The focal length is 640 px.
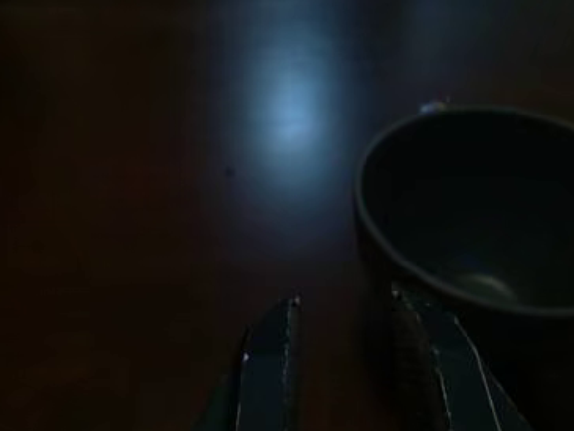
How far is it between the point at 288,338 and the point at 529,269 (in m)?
0.18

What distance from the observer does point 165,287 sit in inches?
10.62

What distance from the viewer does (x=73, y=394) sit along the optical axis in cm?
22.9

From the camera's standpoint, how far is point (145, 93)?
389mm

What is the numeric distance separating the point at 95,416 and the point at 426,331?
0.17 metres

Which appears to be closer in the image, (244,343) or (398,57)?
(244,343)

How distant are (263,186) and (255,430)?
9.85 inches

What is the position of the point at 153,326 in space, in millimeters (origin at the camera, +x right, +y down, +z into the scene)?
(-53, 44, 253)

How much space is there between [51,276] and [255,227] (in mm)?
92

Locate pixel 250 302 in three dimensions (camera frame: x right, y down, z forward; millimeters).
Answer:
(-15, 36, 262)

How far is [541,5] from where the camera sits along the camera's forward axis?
0.48 meters

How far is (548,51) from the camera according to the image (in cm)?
42.5

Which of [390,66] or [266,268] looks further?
[390,66]

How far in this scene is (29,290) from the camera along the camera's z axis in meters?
0.27

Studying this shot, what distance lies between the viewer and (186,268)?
0.28 meters

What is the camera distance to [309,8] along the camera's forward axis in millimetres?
477

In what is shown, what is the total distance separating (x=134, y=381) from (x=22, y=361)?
0.04 metres

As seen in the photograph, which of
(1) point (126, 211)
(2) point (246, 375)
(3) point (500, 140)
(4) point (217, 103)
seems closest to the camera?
(2) point (246, 375)

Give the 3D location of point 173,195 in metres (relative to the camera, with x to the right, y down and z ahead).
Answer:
(-0.056, -0.010, 0.316)

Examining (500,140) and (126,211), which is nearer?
(500,140)

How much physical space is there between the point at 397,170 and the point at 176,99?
0.621 ft

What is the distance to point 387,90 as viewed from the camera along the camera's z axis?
1.283 ft

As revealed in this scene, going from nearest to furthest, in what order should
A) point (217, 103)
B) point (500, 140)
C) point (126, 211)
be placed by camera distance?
point (500, 140) → point (126, 211) → point (217, 103)
